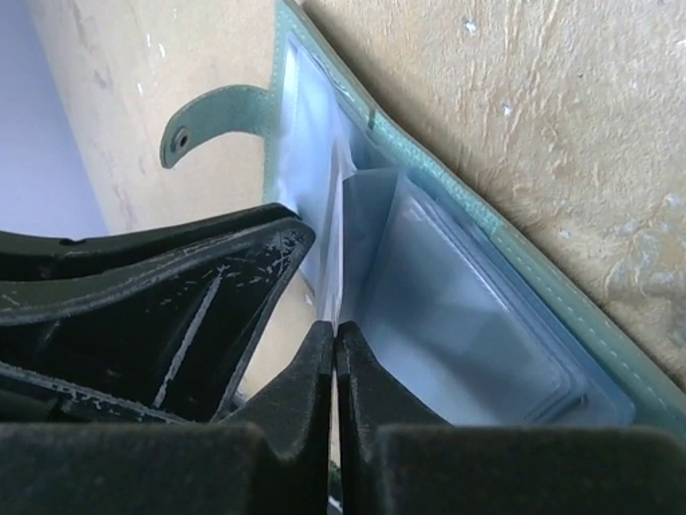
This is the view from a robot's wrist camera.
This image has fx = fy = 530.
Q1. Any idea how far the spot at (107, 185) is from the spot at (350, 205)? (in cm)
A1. 53.5

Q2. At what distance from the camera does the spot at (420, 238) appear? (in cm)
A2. 13.6

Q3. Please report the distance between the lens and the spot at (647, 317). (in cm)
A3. 10.2

